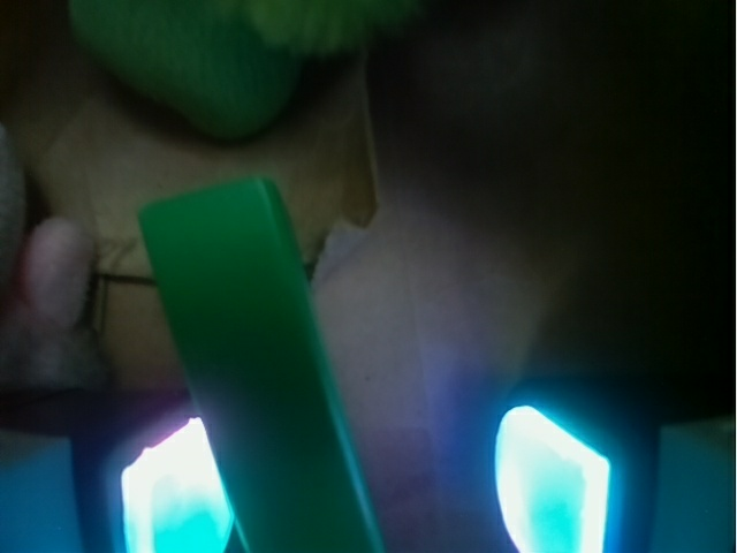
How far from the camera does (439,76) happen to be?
76 mm

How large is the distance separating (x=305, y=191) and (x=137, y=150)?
0.115 feet

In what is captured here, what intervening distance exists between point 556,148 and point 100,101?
0.095m

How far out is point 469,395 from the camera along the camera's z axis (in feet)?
0.263

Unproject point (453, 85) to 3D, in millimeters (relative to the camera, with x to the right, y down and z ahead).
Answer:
(21, -40, 76)

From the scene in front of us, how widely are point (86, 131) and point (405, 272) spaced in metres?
0.072

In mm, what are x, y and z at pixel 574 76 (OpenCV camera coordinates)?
(48, -44, 77)

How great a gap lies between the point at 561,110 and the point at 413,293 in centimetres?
5.0

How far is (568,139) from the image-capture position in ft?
0.256

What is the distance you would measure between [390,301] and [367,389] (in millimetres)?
19

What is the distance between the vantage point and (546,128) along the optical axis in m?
0.078

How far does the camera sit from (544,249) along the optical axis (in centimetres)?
8.0

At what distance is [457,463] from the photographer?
0.081 metres

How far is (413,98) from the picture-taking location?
7.6 centimetres

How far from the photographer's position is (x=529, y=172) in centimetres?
7.8

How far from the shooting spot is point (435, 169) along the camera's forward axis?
0.078 metres

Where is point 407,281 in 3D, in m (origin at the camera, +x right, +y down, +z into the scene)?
(0.012, 0.000, 0.079)
